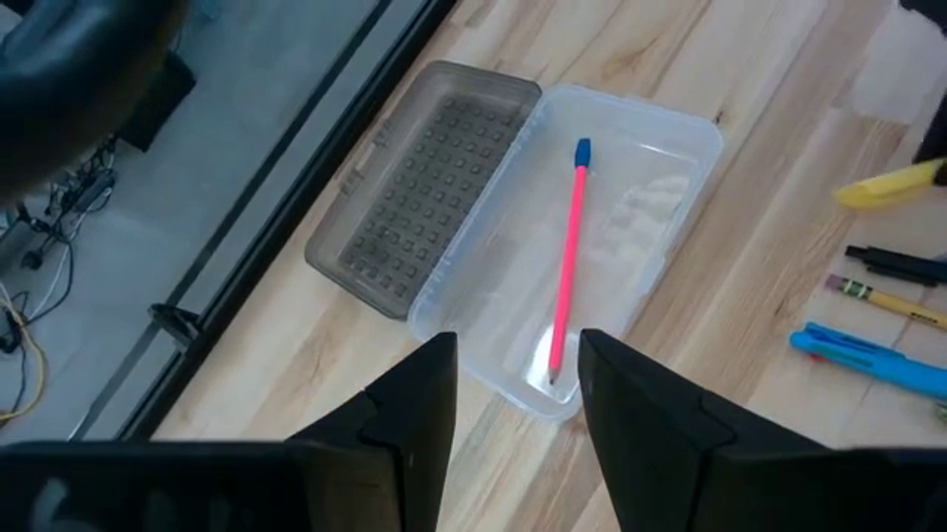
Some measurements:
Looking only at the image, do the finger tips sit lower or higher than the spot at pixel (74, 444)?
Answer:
higher
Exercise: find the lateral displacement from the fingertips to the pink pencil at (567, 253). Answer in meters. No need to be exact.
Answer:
0.05 m right
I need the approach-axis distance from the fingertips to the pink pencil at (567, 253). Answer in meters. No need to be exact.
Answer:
about 0.22 m
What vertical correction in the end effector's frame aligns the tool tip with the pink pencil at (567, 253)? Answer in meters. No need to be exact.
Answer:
0.05 m down
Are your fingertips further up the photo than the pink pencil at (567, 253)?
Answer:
no
